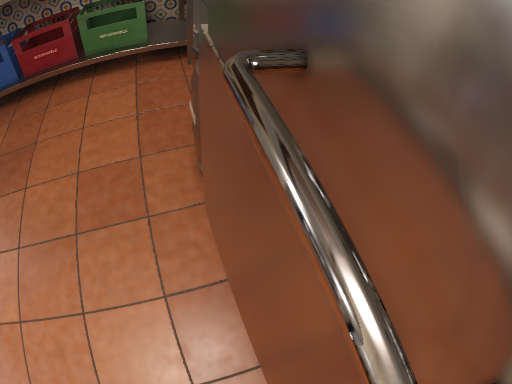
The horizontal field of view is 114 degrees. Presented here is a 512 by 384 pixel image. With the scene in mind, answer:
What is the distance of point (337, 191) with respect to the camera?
0.11 metres

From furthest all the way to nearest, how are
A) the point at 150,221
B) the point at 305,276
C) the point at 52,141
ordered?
the point at 52,141, the point at 150,221, the point at 305,276

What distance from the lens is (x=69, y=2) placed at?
1.07m

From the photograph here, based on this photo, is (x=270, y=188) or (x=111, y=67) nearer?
(x=270, y=188)

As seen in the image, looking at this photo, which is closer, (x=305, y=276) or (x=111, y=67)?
(x=305, y=276)

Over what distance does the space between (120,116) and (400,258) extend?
135.8 centimetres

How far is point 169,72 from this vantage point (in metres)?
1.40

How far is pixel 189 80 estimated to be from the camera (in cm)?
136.7

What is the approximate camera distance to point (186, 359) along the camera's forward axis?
0.64m

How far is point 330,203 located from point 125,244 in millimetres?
902

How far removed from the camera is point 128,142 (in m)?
1.06

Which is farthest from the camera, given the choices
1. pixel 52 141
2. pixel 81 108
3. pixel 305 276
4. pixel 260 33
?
pixel 81 108

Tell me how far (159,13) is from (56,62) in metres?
0.81

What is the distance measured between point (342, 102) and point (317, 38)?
0.03m

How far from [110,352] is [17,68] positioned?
1.69 metres

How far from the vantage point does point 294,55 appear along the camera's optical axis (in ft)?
0.35

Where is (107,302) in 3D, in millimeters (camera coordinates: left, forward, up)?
(483, 689, -360)

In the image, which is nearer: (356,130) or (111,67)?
(356,130)

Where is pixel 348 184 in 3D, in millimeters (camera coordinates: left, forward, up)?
(-39, 105, 3)

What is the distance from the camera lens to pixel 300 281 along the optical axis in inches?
7.05

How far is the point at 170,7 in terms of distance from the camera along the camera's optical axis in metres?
1.45

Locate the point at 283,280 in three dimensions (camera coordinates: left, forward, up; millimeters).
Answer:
(-24, 215, -77)

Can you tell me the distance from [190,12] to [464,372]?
5.284ft
